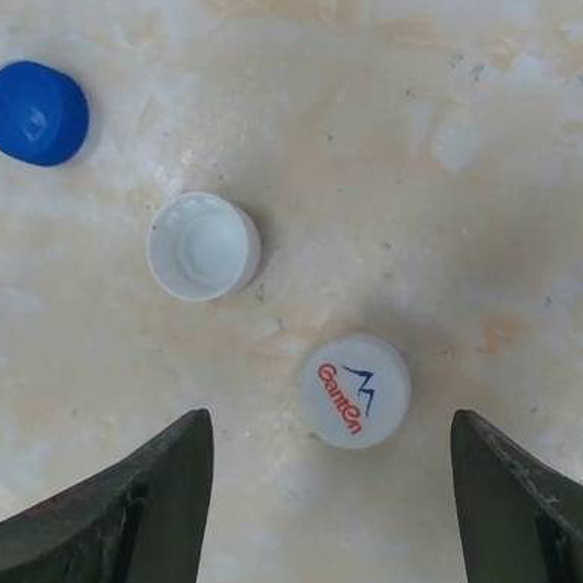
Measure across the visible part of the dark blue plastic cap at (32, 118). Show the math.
True size ≈ 2.9 cm
Edge pixels: (17, 158), (53, 67)
Apparent size = sqrt((53 - 17)^2 + (158 - 67)^2) = 98 px
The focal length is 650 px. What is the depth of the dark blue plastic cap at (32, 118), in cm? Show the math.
Depth = focal length * true size / apparent size = 650 * 2.9 / 98 = 19.2 cm
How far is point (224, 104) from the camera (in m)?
0.194
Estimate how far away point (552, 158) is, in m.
0.178
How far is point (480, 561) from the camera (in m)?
0.117
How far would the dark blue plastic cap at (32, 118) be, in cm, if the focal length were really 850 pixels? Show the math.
Depth = focal length * true size / apparent size = 850 * 2.9 / 98 = 25.2 cm
